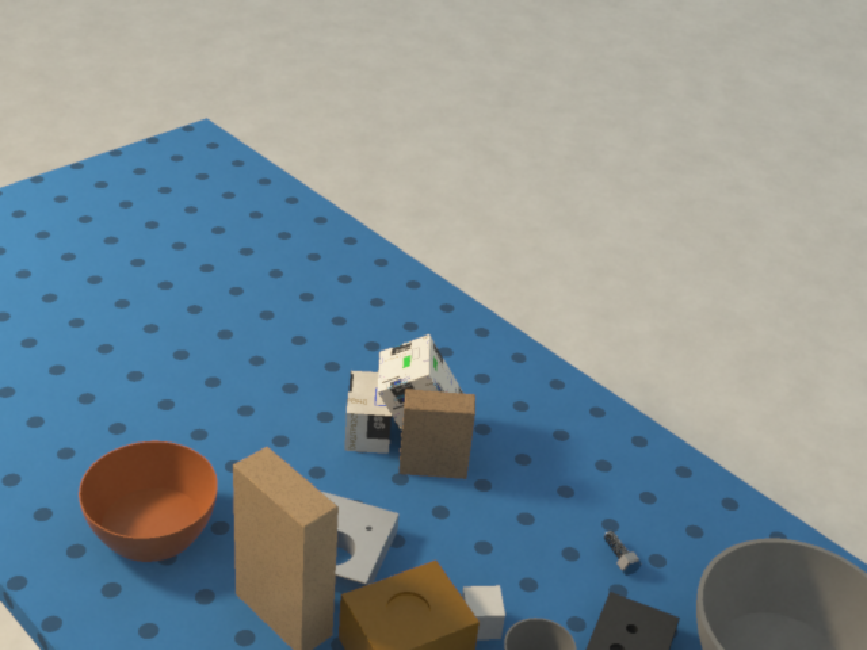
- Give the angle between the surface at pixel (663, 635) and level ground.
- 1°.
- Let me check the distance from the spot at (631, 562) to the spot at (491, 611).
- 0.13 metres.
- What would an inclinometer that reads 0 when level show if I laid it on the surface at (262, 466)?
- 0°.
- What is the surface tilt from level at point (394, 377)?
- 29°.
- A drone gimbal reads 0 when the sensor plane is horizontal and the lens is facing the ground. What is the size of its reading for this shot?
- 52°.
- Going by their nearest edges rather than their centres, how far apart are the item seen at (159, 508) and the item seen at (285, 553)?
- 0.04 metres.
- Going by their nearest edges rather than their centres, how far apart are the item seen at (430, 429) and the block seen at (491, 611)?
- 0.14 metres.
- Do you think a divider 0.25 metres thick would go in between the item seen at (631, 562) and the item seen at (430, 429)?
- No.
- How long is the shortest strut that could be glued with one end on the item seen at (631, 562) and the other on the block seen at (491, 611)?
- 0.10 metres.
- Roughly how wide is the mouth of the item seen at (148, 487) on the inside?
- 0.10 metres.
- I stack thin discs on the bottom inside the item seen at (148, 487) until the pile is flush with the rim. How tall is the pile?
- 0.04 metres.
